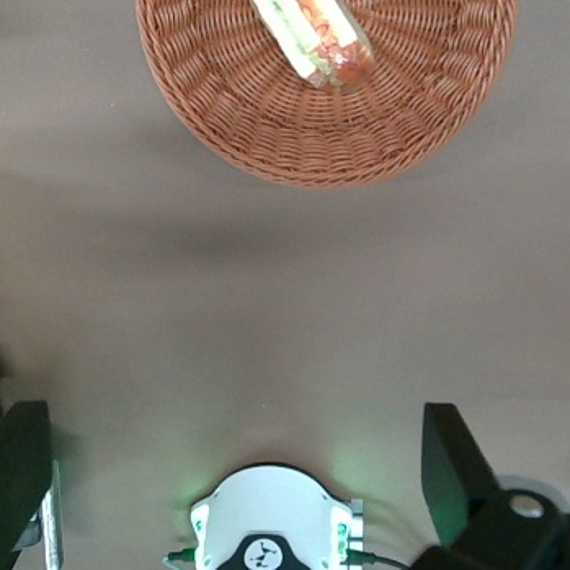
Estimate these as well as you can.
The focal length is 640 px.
### With columns numbered from the left edge, is the column shift that would bring the basket at 415,87 to the centre positive or negative?
negative

### If this photo were printed as a transparency, would the basket at 415,87 appear on the left or right when viewed face-down?
left

